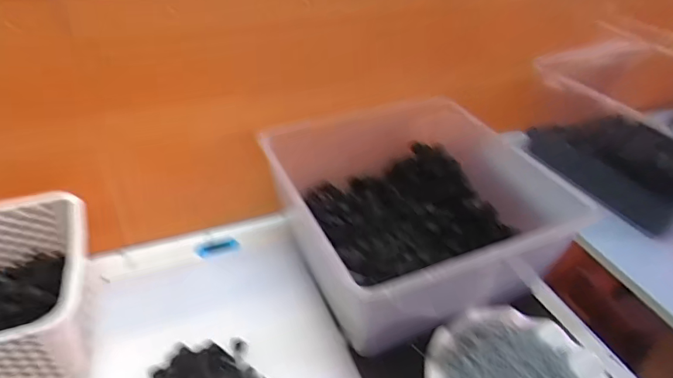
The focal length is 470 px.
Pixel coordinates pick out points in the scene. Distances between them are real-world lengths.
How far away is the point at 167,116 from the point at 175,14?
0.126 meters

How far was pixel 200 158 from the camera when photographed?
627mm

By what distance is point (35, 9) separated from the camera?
50.7 centimetres

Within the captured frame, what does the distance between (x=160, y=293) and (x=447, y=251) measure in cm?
37.2

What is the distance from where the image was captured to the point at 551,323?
0.519 m

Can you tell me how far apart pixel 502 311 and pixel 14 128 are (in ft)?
2.012

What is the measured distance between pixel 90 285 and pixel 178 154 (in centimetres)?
20.1

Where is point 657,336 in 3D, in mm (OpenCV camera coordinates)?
(547, 252, 796)

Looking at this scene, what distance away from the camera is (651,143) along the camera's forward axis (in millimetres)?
625

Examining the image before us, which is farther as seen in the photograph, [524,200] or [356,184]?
[356,184]

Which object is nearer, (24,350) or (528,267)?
(24,350)

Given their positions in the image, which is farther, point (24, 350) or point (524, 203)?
point (524, 203)

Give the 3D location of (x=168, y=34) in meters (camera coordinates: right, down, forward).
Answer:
(-0.205, -0.189, 0.571)

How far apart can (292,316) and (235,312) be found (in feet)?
0.231

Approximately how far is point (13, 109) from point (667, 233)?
926 mm

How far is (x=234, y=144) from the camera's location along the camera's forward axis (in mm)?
621

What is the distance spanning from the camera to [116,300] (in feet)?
1.837

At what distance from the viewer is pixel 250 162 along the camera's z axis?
62.7 cm

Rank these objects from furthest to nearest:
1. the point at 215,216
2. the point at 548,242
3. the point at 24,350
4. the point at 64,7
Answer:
the point at 215,216 → the point at 548,242 → the point at 64,7 → the point at 24,350

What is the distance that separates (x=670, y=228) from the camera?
0.715 metres

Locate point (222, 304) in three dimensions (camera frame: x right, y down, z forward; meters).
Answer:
(-0.140, 0.141, 0.572)

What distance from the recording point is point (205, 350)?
51.8 cm

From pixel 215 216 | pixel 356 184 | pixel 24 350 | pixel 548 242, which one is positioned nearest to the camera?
pixel 24 350
